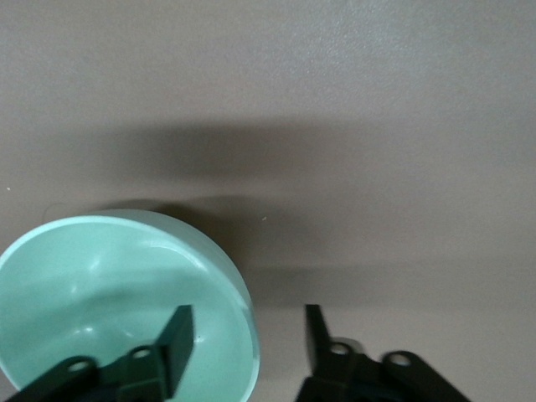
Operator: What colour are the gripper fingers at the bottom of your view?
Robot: Black
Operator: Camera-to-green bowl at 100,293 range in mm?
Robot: 199
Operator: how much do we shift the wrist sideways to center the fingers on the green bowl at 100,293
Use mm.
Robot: 94 to the left
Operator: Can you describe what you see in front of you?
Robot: I see a mint-green bowl at the lower left, sitting on a plain greyish-beige surface. My two black gripper fingers reach in from the bottom edge, with the left one in front of the bowl. Soft shadows fall across the surface, which is otherwise mostly empty.
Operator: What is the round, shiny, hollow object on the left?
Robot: A bowl
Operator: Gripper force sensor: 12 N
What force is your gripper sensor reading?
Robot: My gripper force sensor reads 12 N.
